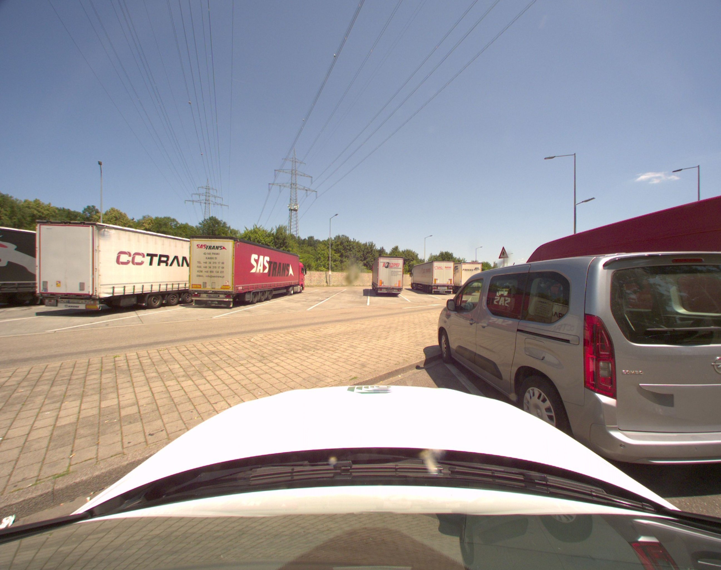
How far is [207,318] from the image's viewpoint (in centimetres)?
1207

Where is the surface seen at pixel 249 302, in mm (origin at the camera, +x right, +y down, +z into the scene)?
(-7462, 1205, 17374)

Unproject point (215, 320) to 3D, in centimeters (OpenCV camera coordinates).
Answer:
(-635, 153, 1142)

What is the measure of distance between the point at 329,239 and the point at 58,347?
2020 inches

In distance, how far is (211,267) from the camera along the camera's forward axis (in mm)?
15062

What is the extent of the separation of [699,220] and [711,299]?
1783 millimetres

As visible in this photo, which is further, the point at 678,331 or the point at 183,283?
the point at 183,283

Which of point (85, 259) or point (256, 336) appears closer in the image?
point (256, 336)

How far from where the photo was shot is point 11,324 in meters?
9.98

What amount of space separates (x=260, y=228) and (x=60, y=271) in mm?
34079

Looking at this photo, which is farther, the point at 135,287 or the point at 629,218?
the point at 135,287

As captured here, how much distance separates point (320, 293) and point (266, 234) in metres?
21.0

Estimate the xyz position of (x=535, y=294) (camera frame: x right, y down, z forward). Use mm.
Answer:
(1940, 128, 3074)

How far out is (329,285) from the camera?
1907 inches

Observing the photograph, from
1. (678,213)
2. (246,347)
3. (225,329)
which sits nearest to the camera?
(678,213)

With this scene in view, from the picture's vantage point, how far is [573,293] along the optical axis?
2172 mm

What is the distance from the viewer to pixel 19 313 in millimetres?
12427

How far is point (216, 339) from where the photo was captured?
21.3 ft

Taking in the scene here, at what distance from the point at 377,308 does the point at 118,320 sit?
469 inches

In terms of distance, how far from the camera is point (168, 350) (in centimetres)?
547

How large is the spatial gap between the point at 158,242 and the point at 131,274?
232cm

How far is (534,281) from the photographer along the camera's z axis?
2.86 meters

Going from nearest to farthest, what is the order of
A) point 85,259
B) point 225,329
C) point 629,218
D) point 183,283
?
point 629,218
point 225,329
point 85,259
point 183,283
